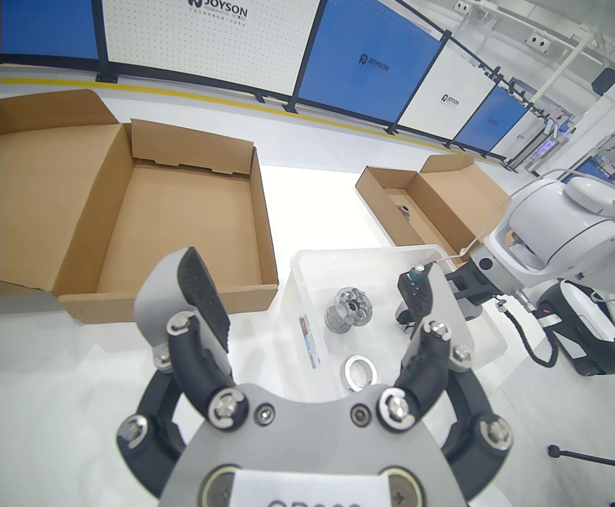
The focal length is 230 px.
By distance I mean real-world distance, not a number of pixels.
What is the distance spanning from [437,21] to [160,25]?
7.913ft

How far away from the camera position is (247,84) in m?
1.81

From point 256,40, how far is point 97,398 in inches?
85.06

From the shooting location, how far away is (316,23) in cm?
158.3

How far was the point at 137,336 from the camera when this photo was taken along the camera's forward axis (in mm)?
266

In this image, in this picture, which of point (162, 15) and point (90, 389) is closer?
point (90, 389)

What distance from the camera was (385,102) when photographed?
2281mm

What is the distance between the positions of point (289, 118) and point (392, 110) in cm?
114.9

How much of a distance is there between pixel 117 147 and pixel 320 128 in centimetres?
210.4

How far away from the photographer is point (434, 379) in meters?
0.07

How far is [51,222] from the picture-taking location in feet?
0.79

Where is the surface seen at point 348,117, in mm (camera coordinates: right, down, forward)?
(482, -1484, 2446)

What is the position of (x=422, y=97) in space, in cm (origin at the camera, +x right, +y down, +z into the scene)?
(127.9, -169.9, 237.9)

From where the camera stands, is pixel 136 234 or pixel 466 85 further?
pixel 466 85

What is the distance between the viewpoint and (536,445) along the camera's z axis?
0.99 m

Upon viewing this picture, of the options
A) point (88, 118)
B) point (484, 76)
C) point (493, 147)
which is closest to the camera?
point (88, 118)

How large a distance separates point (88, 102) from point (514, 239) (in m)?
0.63

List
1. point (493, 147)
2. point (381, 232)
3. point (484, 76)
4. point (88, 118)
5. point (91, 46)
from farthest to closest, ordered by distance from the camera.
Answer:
point (493, 147) → point (484, 76) → point (91, 46) → point (381, 232) → point (88, 118)

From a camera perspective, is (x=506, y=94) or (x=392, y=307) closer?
(x=392, y=307)

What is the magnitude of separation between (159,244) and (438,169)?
2.456 ft

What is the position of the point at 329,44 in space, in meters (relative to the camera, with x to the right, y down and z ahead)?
(0.205, -1.649, 1.715)

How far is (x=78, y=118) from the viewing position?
33.4 cm

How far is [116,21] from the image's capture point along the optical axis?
4.079 feet
